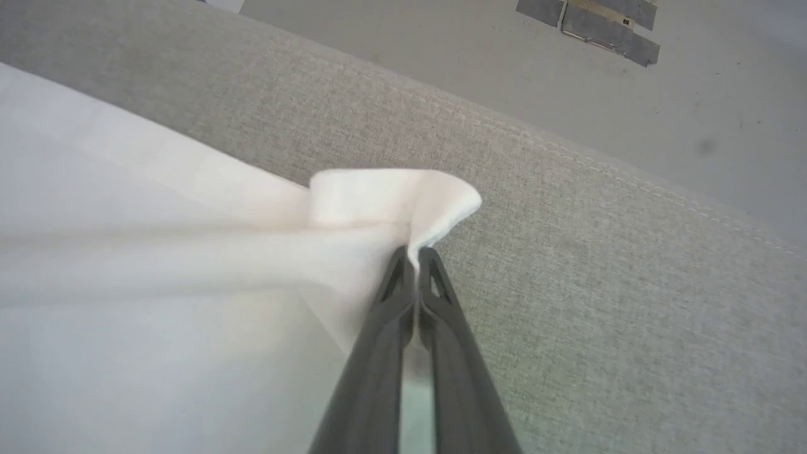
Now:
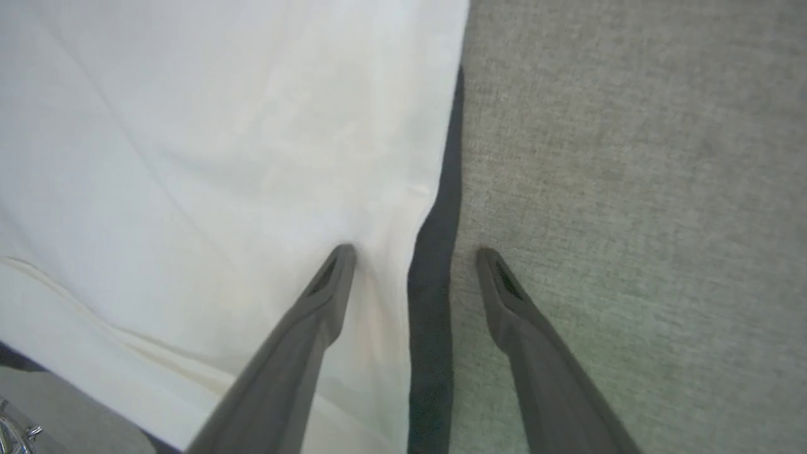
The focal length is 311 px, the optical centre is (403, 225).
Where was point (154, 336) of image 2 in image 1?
out of view
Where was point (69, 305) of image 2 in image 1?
out of view
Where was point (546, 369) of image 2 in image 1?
on the gripper
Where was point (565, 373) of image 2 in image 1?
on the gripper
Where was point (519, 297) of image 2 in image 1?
on the gripper
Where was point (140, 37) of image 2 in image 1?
out of view
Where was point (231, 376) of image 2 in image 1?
out of view
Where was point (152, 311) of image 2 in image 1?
out of view
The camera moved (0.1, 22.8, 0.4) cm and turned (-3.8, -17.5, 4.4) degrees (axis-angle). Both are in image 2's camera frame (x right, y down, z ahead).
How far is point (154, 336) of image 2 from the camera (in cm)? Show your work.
Match in image 1: out of view, so can't triangulate
Depth ≈ 13.2 cm
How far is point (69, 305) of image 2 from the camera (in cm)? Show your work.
Match in image 1: out of view, so can't triangulate
Depth ≈ 13.7 cm
